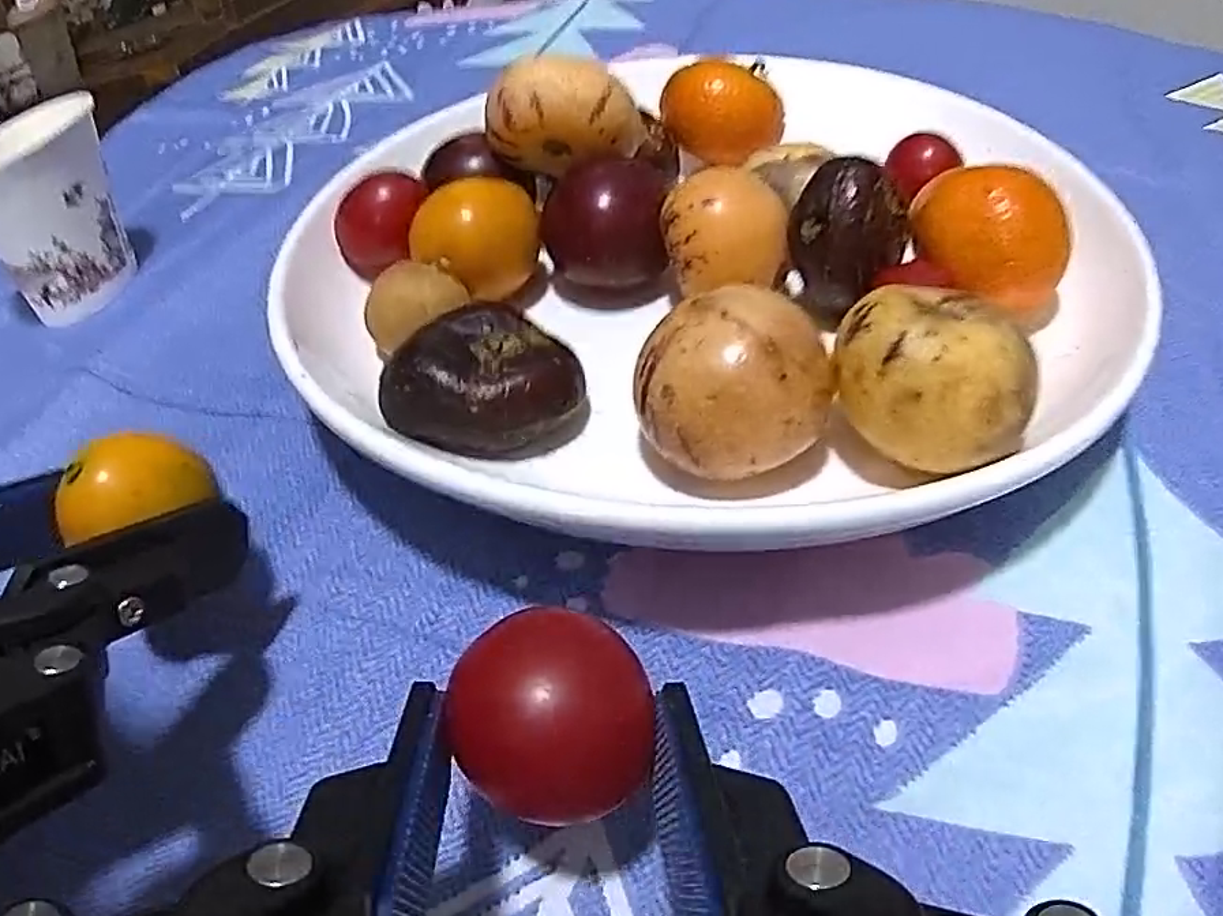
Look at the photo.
Please tell me the depth of the red tomato as seen from the camera. (Unit: mm) Answer: That's 111 mm.
Please work out how wide the red tomato is. (Unit: mm) Answer: I'd estimate 30 mm.
